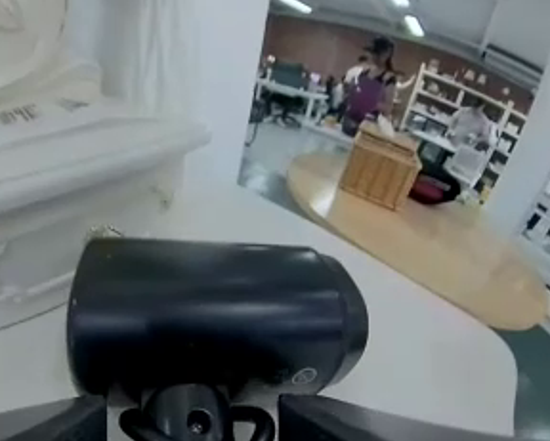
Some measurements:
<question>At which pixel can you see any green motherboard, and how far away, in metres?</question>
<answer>green motherboard not visible</answer>
